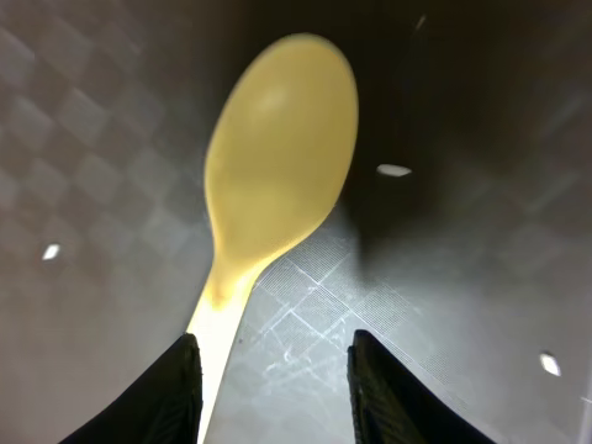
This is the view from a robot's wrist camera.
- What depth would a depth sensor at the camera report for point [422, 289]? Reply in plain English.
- 113 mm or so.
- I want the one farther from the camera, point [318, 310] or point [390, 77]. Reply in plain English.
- Point [318, 310] is farther.
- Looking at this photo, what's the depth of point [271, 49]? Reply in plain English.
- It's 95 mm away.
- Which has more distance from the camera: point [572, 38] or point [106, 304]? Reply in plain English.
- The more distant is point [106, 304].
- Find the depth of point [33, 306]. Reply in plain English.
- 134 mm or so.
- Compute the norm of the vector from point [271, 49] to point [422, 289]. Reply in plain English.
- 74 mm or so.
